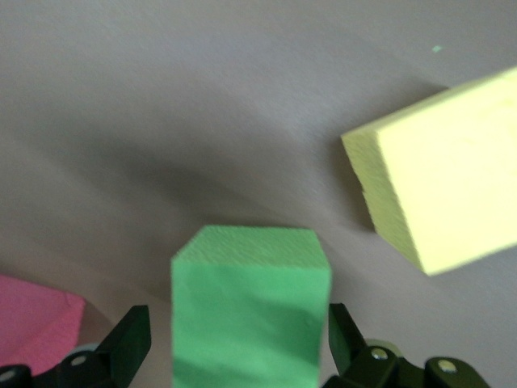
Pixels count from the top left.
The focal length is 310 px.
1. Across and up/down, how far is the yellow block at (440, 182) from where the TCP is pointing? [inches] Positive means right and down.
+2.8, -2.8
2. How far left/right must the TCP travel to sit in line with the green block at (250, 315)? [inches] Use signs: + is right.
+0.3
3. Find the depth of the yellow block at (440, 182). [inches]
4.2
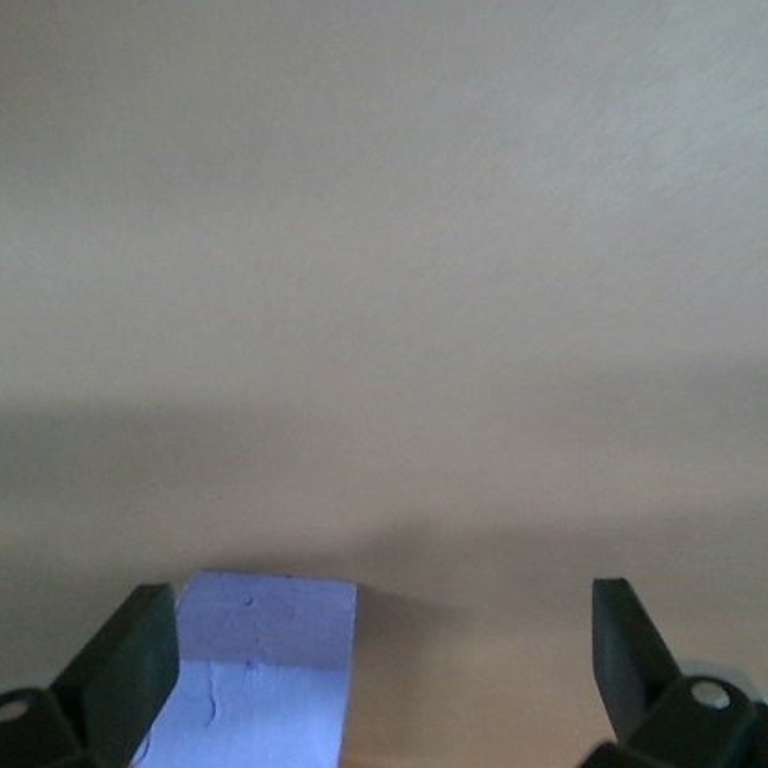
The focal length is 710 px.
4. Across and up/down, how far is the purple block at (262, 659) from where the TCP is pointing? [inches] Positive means right and down.
-1.6, +1.7
5. Find the depth of the purple block at (262, 659). [inches]
8.3
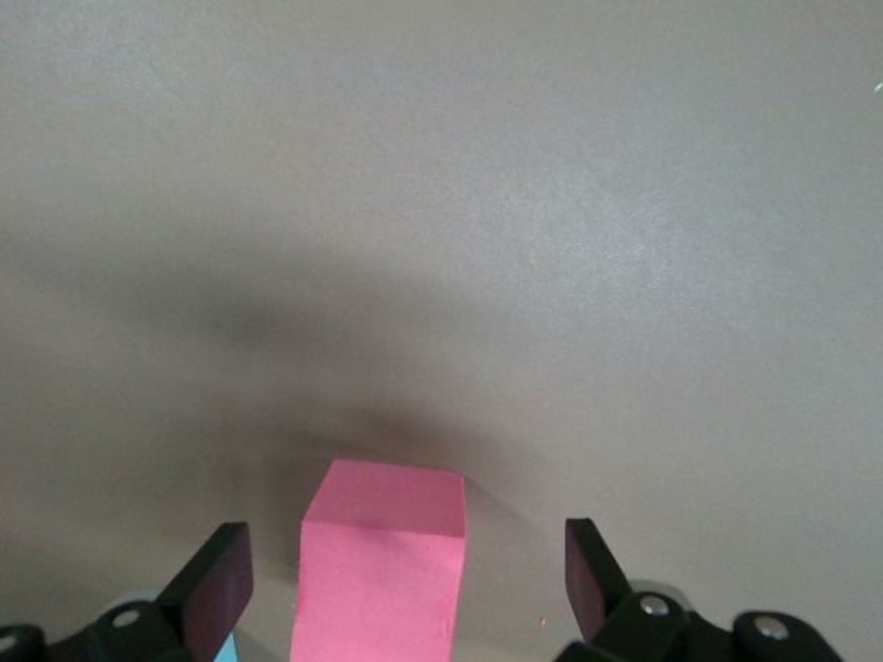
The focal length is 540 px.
6. Across and up/down, how far is the pink-red cube from where the TCP is pointing? [inches] Positive means right and down.
-0.4, +0.8
7. Find the depth of the pink-red cube. [inches]
7.2
